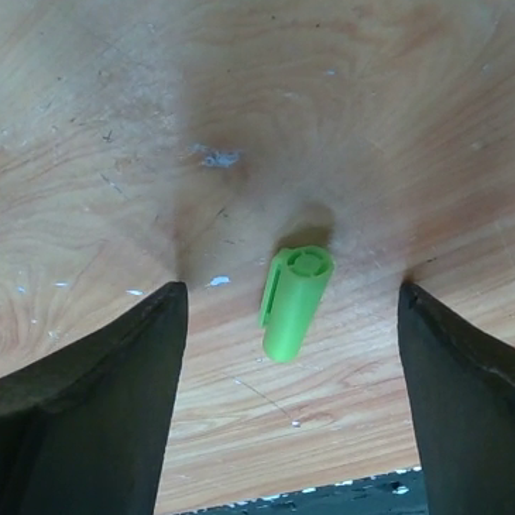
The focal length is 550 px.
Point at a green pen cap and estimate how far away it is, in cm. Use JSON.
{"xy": [298, 270], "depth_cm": 13.3}
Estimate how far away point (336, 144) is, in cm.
11.6
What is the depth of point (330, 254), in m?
0.140
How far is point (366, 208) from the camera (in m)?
0.128
